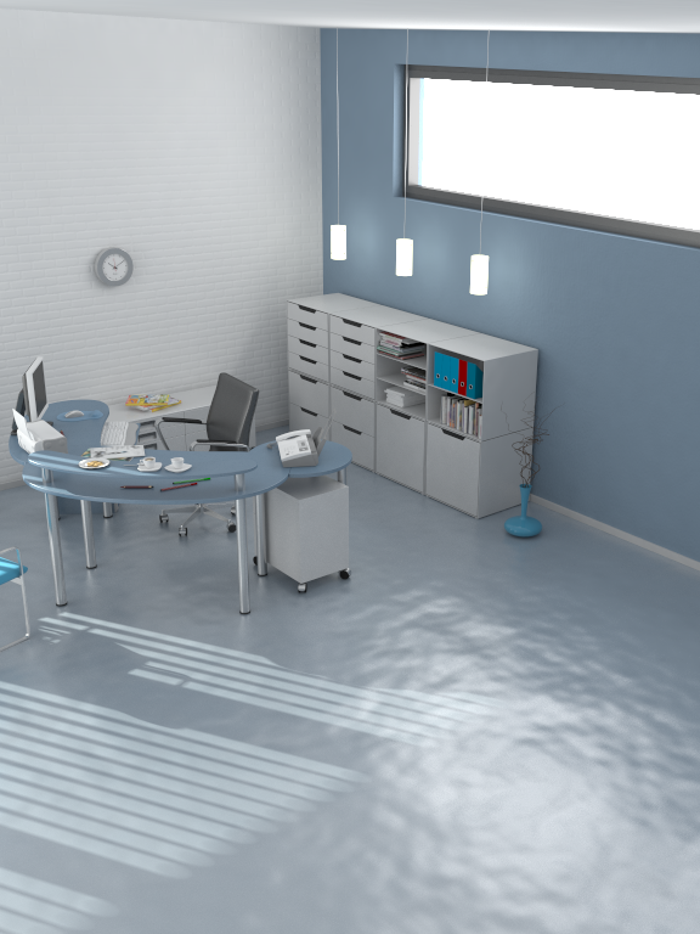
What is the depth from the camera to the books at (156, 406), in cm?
813.6
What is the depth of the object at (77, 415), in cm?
697.6
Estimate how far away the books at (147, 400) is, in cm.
808.0
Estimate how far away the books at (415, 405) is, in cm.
812.2
